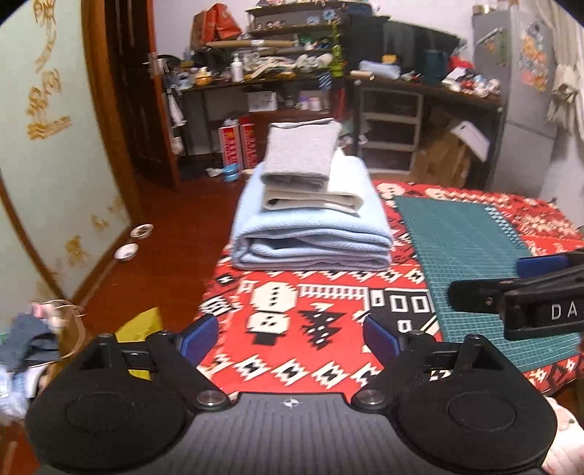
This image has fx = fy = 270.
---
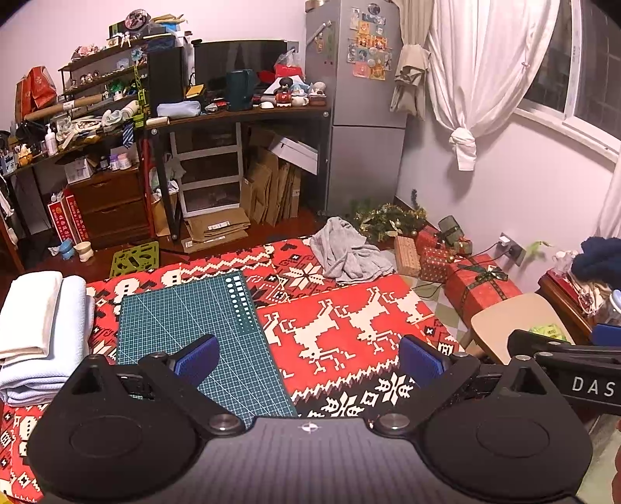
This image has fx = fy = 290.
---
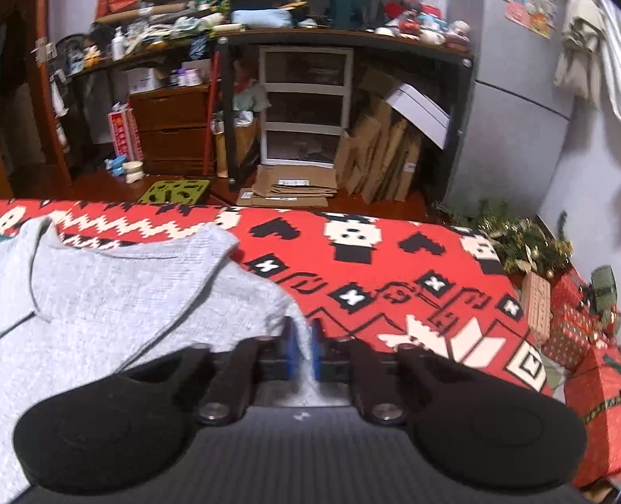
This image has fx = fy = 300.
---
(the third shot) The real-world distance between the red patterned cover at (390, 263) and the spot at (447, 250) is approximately 0.06m.
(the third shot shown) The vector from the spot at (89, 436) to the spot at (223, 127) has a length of 1.40m.
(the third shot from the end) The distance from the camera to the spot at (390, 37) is 1.33m.
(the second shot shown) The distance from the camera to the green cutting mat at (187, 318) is 0.54m.
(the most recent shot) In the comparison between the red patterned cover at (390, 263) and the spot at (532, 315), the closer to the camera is the red patterned cover at (390, 263).
